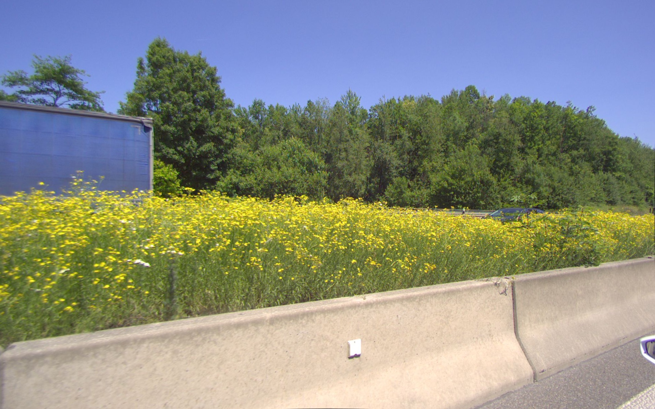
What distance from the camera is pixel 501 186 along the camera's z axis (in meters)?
55.3

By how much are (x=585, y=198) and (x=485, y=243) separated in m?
74.2

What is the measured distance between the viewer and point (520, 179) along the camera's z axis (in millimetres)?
55960

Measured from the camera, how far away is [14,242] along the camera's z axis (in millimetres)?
1990

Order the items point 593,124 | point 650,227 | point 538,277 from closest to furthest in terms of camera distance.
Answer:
point 538,277
point 650,227
point 593,124

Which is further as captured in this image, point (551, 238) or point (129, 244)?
point (551, 238)

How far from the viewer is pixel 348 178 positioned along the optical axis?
4969 centimetres

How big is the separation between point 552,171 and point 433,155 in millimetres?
20295

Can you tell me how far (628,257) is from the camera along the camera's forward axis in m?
4.69

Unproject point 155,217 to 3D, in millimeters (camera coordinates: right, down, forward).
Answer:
(-1353, 81, 2607)

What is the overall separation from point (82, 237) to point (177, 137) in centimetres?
1047

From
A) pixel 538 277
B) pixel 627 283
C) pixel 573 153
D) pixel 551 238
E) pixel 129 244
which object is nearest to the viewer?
pixel 129 244

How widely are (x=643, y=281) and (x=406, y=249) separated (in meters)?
3.99

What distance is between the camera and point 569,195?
54.4m

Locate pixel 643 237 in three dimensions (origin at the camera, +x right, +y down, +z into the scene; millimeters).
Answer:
(5164, 474, 5528)

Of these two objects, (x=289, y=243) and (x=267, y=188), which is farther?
(x=267, y=188)

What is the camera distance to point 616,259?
4.52m

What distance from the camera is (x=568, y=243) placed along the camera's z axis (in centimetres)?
382

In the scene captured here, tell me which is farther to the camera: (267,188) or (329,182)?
(329,182)

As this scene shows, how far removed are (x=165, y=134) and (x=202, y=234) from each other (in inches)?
410

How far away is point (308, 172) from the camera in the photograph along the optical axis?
88.7ft

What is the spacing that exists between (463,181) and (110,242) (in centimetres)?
4641

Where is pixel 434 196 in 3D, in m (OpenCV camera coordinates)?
(14.72, -1.48, 47.40)
